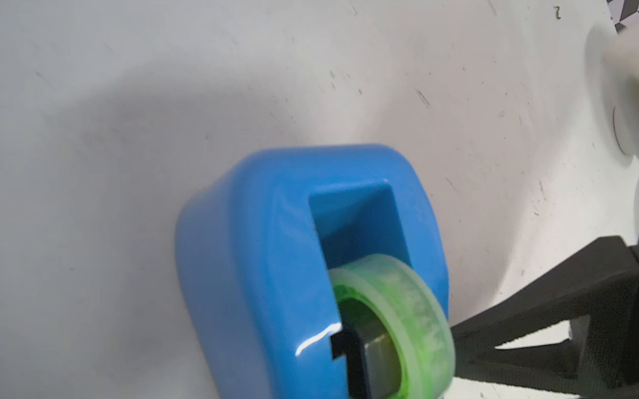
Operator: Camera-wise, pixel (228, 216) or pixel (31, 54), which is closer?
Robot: Pixel (228, 216)
